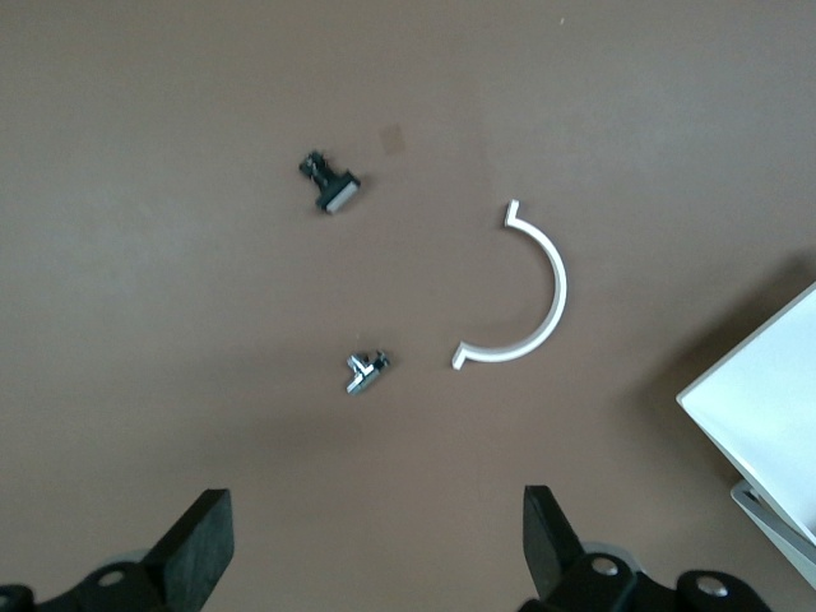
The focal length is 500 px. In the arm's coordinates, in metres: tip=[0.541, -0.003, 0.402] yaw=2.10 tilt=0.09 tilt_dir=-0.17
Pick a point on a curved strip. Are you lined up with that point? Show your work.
Curved strip: at (561, 291)
Spot straight below the gripper: (424, 308)
Error right in the picture ≈ 0.151 m
Error up in the picture ≈ 0.020 m
Picture right, in the arm's axes = (cos(yaw), sin(yaw)) = (cos(2.10), sin(2.10)) = (-0.505, 0.863)
Picture up, in the arm's axes = (-sin(yaw), cos(yaw)) = (-0.863, -0.505)
Move = error right × picture right + error up × picture up = 0.151 × (-0.505, 0.863) + 0.020 × (-0.863, -0.505) = (-0.094, 0.120) m
Goal = tip + move = (0.541, -0.003) + (-0.094, 0.120) = (0.447, 0.117) m
Length of the move = √((-0.094)² + 0.120²) = 0.152 m
Lined up (within 0.02 m)? 0.152 ≥ 0.02, so no
